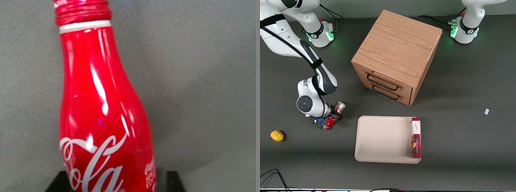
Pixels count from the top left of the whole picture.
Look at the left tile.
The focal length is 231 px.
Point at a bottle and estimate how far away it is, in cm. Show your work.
Pixel: (104, 137)
Edge pixels: (59, 120), (143, 109)
Size in the image = √((143 − 59)² + (120 − 109)²) = 85 px
True size ≈ 4.5 cm
Distance from the camera = focal length × true size / size in the image = 231 × 4.5 / 85 = 12.2 cm
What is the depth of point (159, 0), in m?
0.136
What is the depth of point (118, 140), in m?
0.113
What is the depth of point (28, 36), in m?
0.135
